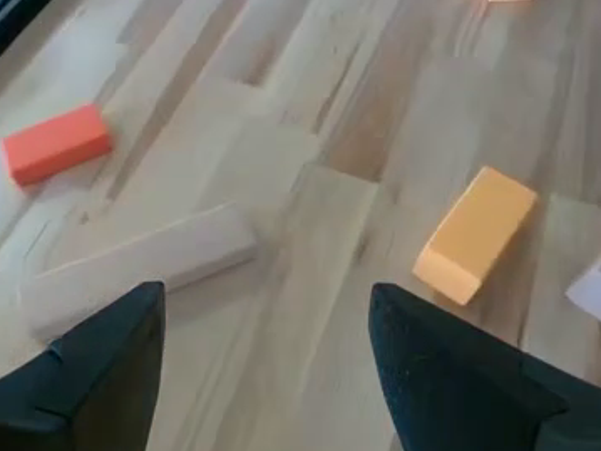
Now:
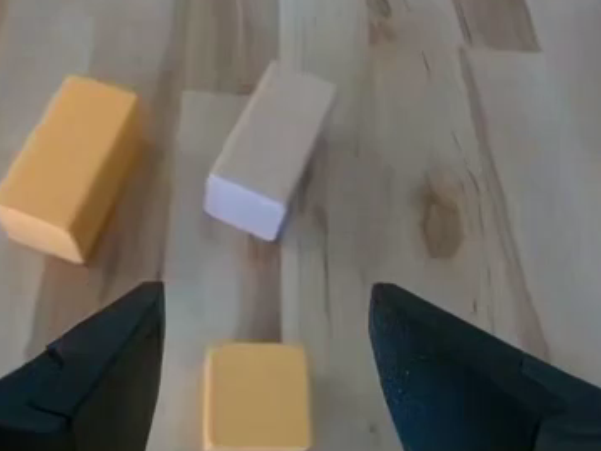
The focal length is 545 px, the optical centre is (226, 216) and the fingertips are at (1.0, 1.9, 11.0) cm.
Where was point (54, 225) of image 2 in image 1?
[472, 275]
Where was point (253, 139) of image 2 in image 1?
out of view
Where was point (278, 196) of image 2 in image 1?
out of view
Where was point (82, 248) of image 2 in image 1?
[472, 295]
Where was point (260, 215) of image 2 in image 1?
out of view
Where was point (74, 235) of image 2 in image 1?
[481, 285]
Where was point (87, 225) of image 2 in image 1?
[485, 280]
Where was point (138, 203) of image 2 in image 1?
[510, 272]
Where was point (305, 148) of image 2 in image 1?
out of view
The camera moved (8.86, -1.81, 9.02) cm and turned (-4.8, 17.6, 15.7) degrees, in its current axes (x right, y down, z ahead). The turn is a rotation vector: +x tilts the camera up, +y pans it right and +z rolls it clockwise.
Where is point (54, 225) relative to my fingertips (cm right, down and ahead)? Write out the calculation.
Same point in image 1: (472, 275)
Lens distortion: small
Without the rotation = (472, 275) rotated by (4.8, -17.6, -15.7) degrees = (292, 185)
Shift in x = 292 - 54 = 238 px
Pixels from centre = 292 - 226 = 66 px
Depth = (focal length * move right - pixels from centre * move ahead) / shift = (545 * 8.86 - 66 * 9.02) / 238 = (4828.7 - 595.32) / 238 = 4233.38 / 238 = 17.8 cm
Right of the camera = (x - centre x) * depth / focal length = (54 - 226) * 17.8 / 545 = -5.6 cm
Down from the camera = (y - centre y) * depth / focal length = (225 - 216) * 17.8 / 545 = 0.3 cm
Offset = (right, down, depth) - fingertips = (-5.6, 0.3, 17.8) - (1.0, 1.9, 11.0) = (-6.6, -1.6, 6.8) cm
Would the fingertips close on that exact spot? no
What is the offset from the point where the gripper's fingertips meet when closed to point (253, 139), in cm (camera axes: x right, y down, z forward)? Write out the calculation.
Same point in image 1: out of view, so can't triangulate
Depth by eye ≈ 19.7 cm
Right of the camera = (x - centre x) * depth / focal length = (253 - 226) * 19.7 / 545 = 1.0 cm
Down from the camera = (y - centre y) * depth / focal length = (139 - 216) * 19.7 / 545 = -2.8 cm
Offset = (right, down, depth) - fingertips = (1.0, -2.8, 19.7) - (1.0, 1.9, 11.0) = (0.0, -4.7, 8.7) cm
Would the fingertips close on that exact spot? no
